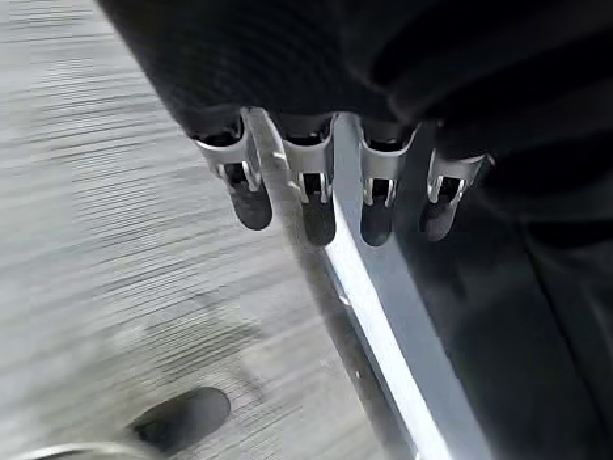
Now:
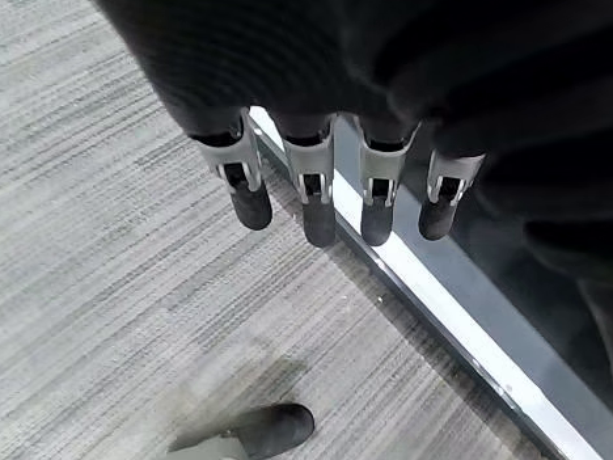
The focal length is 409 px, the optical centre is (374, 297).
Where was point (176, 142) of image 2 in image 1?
[200, 166]
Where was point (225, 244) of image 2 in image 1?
[226, 279]
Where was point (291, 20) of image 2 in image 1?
on the gripper
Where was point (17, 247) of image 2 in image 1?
[11, 242]
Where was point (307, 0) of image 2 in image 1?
on the gripper
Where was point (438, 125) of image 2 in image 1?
on the gripper
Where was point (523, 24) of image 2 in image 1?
on the gripper
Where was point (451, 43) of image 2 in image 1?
on the gripper
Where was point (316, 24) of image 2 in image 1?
on the gripper
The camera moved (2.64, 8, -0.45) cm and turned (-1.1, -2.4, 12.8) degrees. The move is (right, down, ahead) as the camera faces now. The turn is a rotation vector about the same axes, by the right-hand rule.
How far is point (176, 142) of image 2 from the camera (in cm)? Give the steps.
Match in image 1: (200, 166)
Lens distortion: small
With the camera's turn undone = (200, 166) rotated by (1.1, 2.4, -12.8) degrees = (194, 199)
Disparity in y = 199 - 142 = 57 px
Pixels from centre = 199 - 297 = -98 px
Depth = (focal length · move down - pixels from centre · move ahead) / disparity = (409 · 8 - (-98) · (-0.45)) / 57 = (3272 - 44.1) / 57 = 3227.9 / 57 = 56.6 cm
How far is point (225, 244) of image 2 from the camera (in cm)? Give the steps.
Match in image 1: (226, 279)
Lens distortion: small
With the camera's turn undone = (226, 279) rotated by (1.1, 2.4, -12.8) degrees = (244, 302)
Disparity in y = 302 - 244 = 58 px
Pixels from centre = 302 - 297 = 5 px
Depth = (focal length · move down - pixels from centre · move ahead) / disparity = (409 · 8 - 5 · (-0.45)) / 58 = (3272 - (-2.25)) / 58 = 3274.25 / 58 = 56.5 cm
